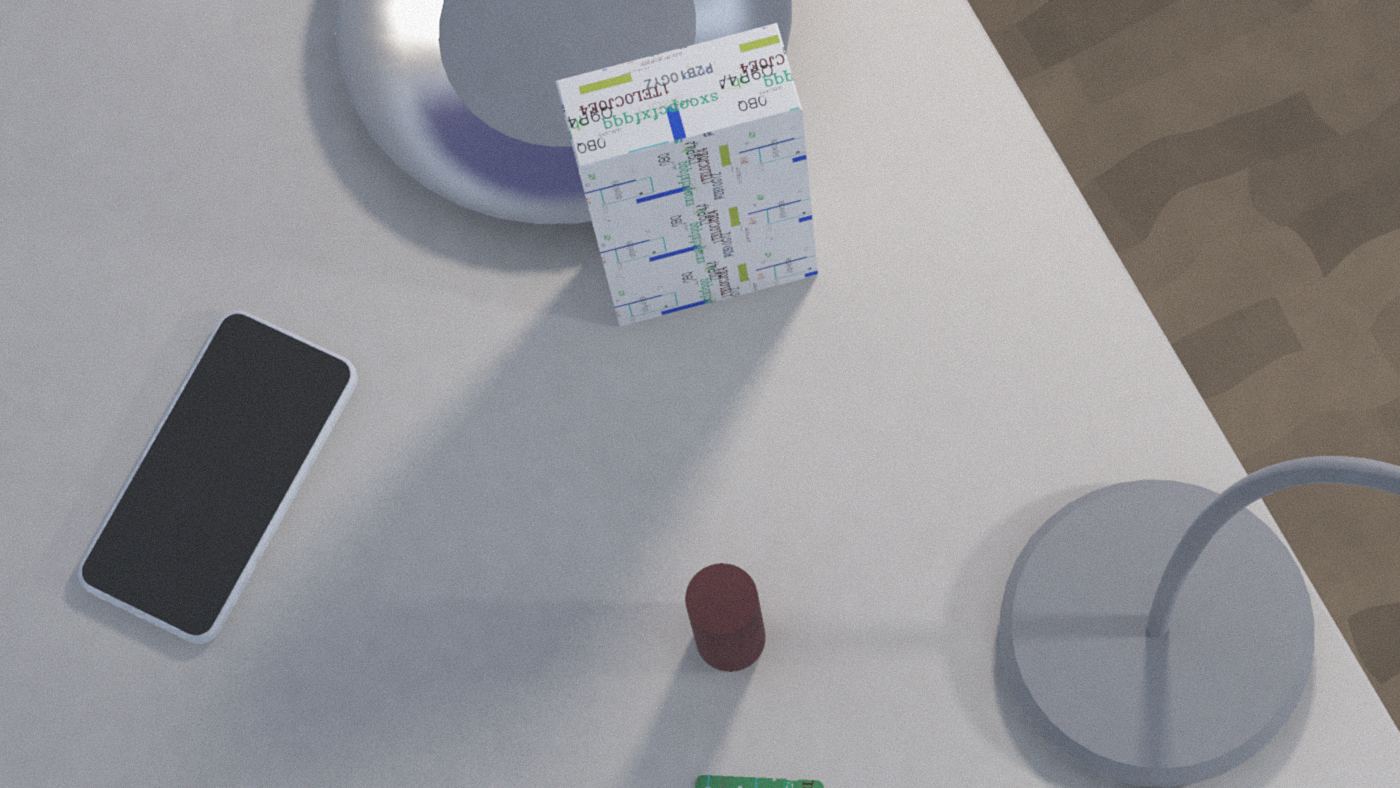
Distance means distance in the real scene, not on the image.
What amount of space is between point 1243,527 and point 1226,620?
4.1 cm

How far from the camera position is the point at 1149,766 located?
140.5 cm

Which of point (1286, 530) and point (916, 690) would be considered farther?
point (1286, 530)

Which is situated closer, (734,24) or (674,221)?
(674,221)

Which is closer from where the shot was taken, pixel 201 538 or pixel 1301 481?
pixel 1301 481

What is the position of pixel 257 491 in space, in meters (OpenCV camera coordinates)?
(-0.191, 0.042, 1.480)

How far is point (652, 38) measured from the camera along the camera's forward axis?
5.058ft

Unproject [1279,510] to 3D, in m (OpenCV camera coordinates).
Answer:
(0.379, 0.076, 2.239)

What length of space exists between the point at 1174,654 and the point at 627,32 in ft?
1.24

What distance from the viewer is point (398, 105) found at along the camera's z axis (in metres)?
1.53

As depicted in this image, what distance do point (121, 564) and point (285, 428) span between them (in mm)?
91

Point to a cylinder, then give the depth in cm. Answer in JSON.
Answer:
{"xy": [725, 617], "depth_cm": 139.2}

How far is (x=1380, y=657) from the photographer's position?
2.20m

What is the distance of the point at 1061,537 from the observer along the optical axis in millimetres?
1439

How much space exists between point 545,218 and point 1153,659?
0.33m

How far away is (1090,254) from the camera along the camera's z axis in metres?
1.50

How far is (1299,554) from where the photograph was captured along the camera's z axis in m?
2.23

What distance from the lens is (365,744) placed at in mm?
1449

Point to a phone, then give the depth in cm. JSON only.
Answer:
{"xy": [218, 477], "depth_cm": 148.3}
